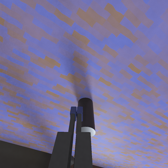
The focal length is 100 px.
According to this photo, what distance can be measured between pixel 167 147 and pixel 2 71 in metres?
0.635

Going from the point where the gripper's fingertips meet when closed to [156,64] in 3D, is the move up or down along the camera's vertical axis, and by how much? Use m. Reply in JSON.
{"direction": "up", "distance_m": 0.085}

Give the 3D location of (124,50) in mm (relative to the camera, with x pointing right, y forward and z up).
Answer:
(80, 204, 68)

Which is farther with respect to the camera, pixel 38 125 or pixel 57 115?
pixel 38 125

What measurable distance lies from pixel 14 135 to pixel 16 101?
188 mm

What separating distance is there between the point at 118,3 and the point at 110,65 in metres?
0.107

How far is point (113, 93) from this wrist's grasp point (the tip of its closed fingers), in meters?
0.136

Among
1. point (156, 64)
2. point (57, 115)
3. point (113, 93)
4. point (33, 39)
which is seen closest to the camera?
point (33, 39)

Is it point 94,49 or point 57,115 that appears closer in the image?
point 94,49

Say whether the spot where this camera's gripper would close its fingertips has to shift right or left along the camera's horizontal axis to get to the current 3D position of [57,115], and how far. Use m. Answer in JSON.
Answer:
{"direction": "left", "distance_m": 0.070}

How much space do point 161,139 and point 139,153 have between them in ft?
0.434

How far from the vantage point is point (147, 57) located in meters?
0.212

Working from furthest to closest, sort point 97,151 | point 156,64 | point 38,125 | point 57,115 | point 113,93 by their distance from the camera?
point 97,151, point 38,125, point 57,115, point 113,93, point 156,64

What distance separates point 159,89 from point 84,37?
0.224 m

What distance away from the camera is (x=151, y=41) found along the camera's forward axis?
0.638 feet

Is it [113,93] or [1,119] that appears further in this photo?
[1,119]

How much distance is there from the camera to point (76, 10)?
16.9 cm

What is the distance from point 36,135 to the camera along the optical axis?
38.3 cm

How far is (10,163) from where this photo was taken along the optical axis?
48.9 cm

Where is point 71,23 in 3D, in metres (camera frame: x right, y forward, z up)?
(-0.022, 0.179, 0.105)

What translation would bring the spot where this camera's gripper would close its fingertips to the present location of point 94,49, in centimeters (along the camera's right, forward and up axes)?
(3.2, 3.9, 11.1)

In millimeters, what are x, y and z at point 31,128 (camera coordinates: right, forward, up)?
(-185, 361, -157)

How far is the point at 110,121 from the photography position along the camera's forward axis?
33.4 cm

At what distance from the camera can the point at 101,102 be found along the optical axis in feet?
0.935

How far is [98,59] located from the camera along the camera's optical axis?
21.5 cm

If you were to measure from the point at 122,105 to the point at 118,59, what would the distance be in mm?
140

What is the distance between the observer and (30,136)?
38.7 cm
